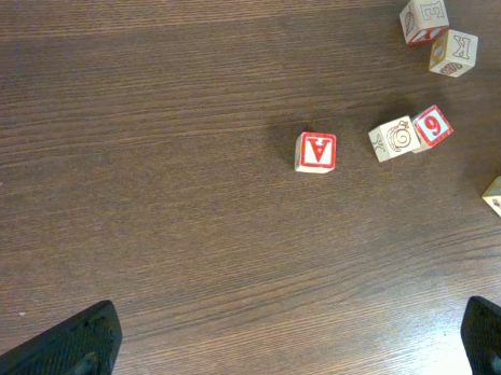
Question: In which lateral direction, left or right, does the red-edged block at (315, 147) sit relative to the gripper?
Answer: right

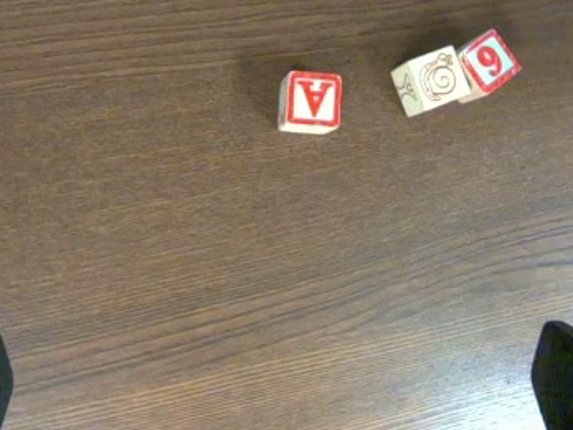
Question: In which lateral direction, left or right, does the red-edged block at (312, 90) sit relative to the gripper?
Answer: right

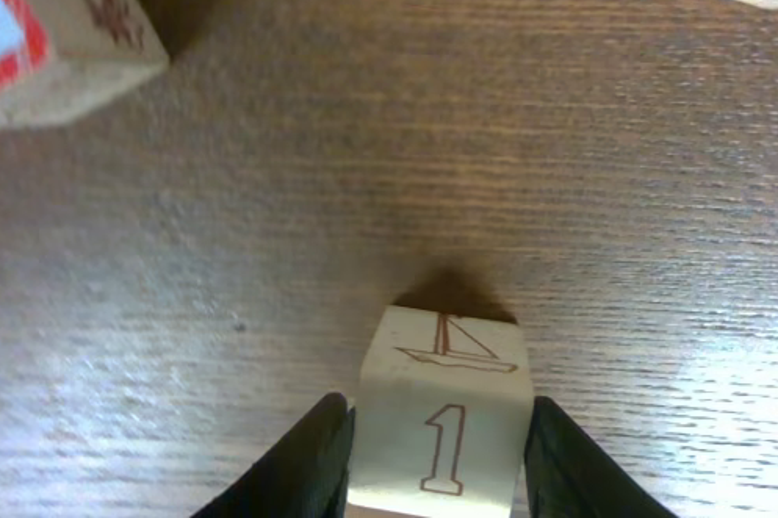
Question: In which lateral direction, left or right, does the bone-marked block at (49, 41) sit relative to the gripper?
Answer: left

